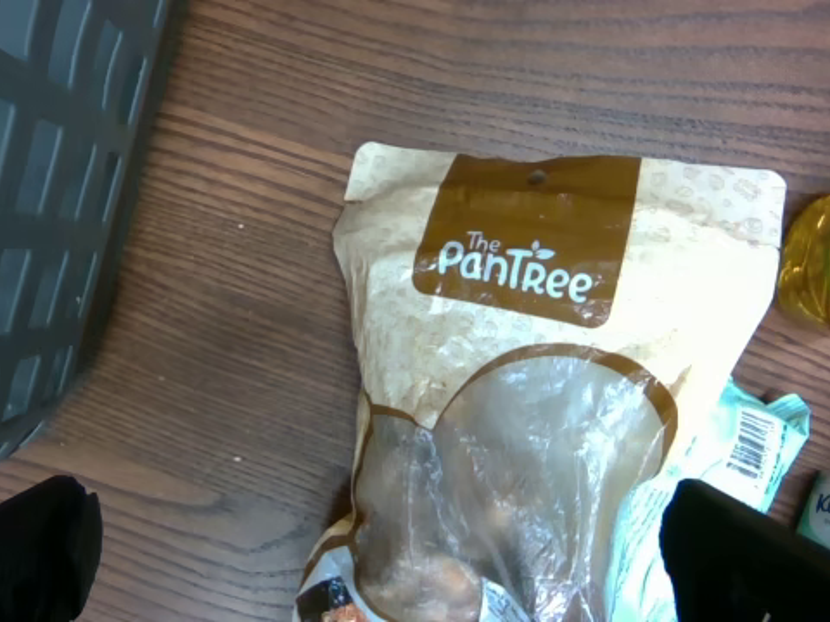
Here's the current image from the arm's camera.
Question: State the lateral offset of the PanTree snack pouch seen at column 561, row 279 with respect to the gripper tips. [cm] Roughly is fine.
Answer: Right: 7 centimeters.

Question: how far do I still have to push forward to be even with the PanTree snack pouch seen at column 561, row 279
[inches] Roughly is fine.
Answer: Approximately 4 inches.

